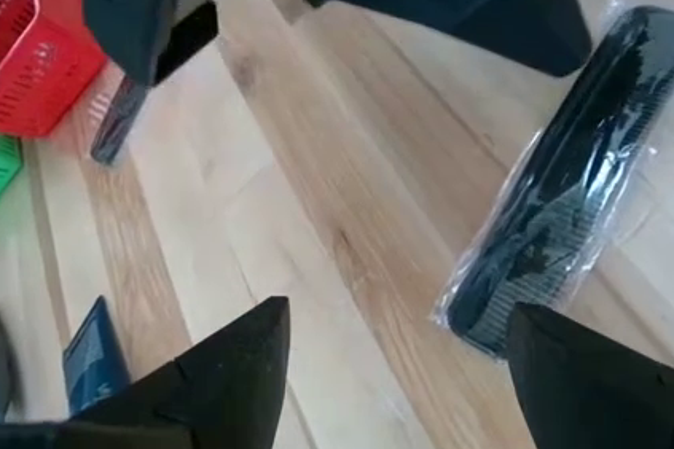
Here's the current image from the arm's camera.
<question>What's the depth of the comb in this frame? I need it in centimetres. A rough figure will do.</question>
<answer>17</answer>
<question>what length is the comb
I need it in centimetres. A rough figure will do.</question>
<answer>13</answer>
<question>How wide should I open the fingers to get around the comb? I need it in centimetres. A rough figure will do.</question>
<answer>3</answer>
